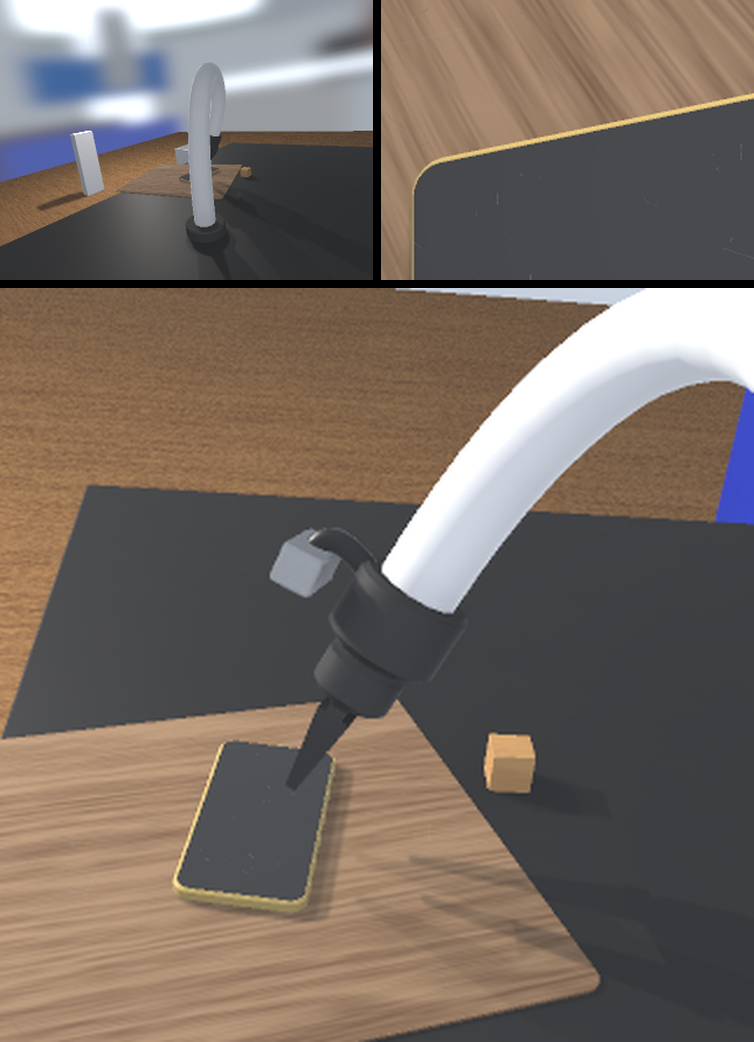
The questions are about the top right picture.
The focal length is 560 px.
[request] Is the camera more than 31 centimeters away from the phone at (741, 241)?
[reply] no
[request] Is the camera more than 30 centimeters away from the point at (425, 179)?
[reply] no
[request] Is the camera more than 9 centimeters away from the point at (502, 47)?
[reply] yes
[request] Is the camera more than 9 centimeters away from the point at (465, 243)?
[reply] yes
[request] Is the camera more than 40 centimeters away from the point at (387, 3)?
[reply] no
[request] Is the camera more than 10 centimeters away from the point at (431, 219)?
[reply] yes
